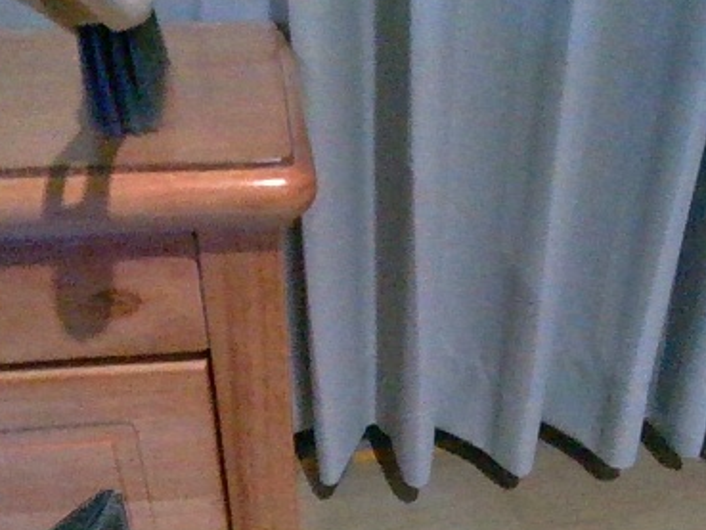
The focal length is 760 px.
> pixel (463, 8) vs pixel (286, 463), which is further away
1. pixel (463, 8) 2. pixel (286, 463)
1
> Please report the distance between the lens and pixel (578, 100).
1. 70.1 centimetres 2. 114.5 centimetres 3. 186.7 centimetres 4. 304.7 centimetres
1
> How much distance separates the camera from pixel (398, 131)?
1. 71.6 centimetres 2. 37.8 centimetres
1
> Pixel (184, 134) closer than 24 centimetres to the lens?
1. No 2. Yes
1
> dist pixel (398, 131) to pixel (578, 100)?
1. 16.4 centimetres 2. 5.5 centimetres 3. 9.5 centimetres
1
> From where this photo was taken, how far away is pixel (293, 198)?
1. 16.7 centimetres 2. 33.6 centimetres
2
